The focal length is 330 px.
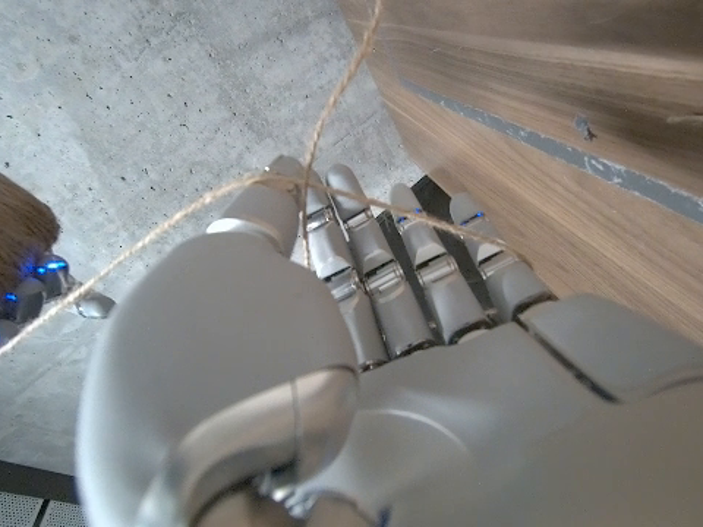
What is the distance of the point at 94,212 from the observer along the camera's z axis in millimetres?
796

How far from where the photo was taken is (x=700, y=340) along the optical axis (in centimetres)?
23.3

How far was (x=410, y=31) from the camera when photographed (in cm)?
42.6

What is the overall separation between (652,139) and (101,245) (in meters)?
1.016

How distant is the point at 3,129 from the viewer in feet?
2.247

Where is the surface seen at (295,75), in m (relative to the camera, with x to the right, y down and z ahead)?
(-0.121, -0.381, 0.743)

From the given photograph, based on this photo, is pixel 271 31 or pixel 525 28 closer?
pixel 525 28

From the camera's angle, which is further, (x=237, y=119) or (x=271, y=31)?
(x=237, y=119)

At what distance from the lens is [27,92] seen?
66.5cm

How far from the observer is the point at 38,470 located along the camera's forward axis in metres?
1.129

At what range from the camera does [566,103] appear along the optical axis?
234 mm

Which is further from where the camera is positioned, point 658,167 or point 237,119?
point 237,119

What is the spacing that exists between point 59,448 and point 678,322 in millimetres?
1598

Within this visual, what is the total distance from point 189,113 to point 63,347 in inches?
27.83

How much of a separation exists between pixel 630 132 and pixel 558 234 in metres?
0.174

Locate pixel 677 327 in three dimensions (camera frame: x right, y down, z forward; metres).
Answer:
(0.273, 0.049, 0.250)

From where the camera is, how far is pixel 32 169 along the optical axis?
72.7cm
